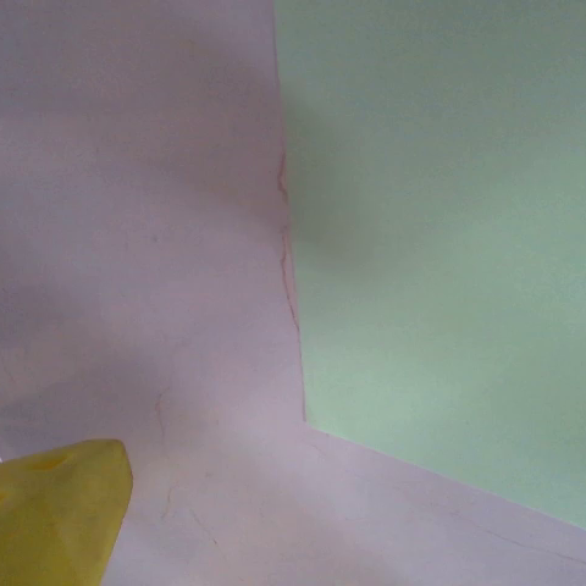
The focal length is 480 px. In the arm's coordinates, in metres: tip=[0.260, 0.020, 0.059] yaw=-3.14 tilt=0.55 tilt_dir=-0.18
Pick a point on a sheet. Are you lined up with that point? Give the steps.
Sheet: pixel (499, 245)
Spot straight below the gripper: (457, 364)
Gap right in the picture ≈ 0.008 m
Gap up in the picture ≈ 0.035 m
Picture right, in the arm's axes = (cos(yaw), sin(yaw)) = (cos(-3.14), sin(-3.14)) = (-1.000, -0.002)
Picture up, in the arm's axes = (-sin(yaw), cos(yaw)) = (0.002, -1.000)
Move = gap right × picture right + gap up × picture up = 0.008 × (-1.000, -0.002) + 0.035 × (0.002, -1.000) = (-0.008, -0.035) m
Goal = tip + move = (0.260, 0.020) + (-0.008, -0.035) = (0.252, -0.015) m
Length of the move = √((-0.008)² + (-0.035)²) = 0.036 m
Lined up (within 0.02 m)? 0.036 ≥ 0.02, so no
